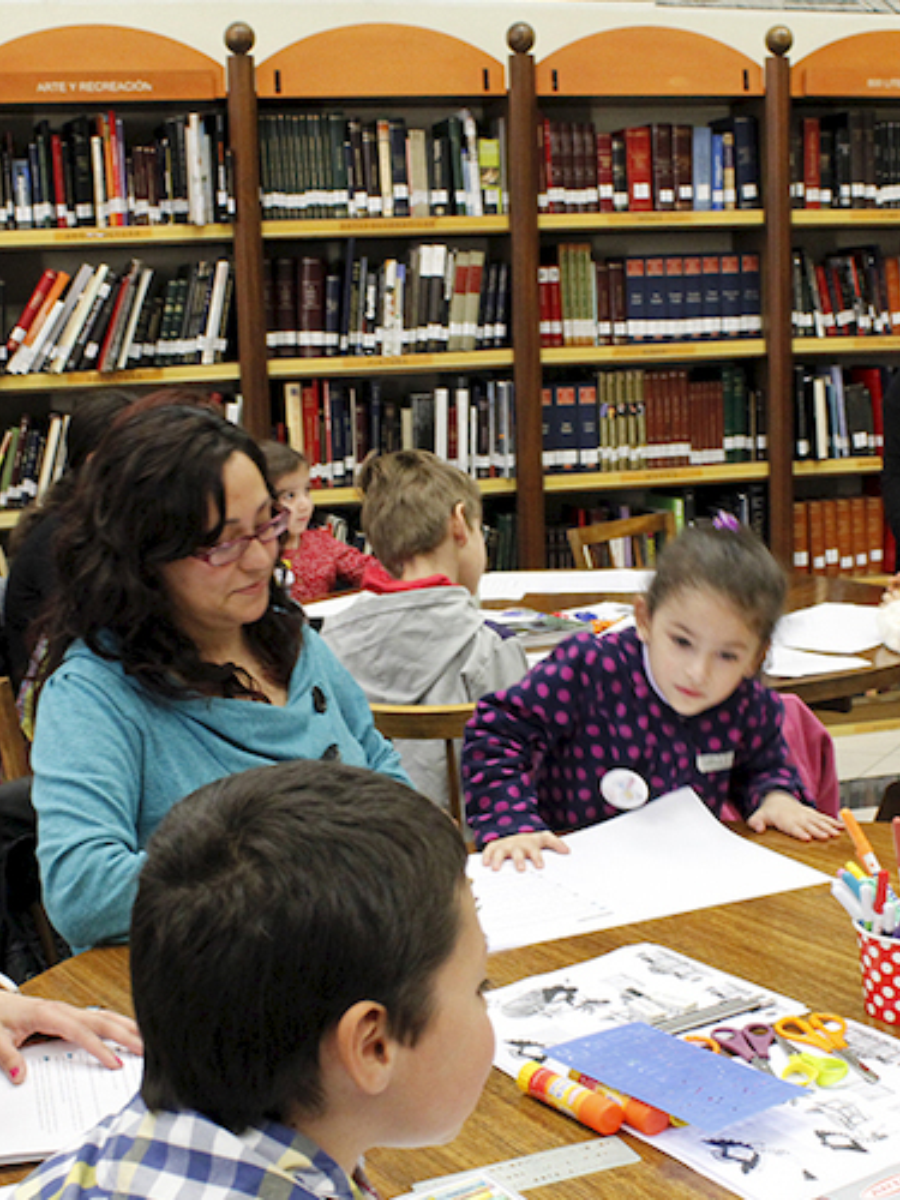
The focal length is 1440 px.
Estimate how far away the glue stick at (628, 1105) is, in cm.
101.3
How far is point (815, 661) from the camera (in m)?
2.691
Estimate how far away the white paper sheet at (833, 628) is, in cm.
301.8
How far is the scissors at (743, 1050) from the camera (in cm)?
111.9
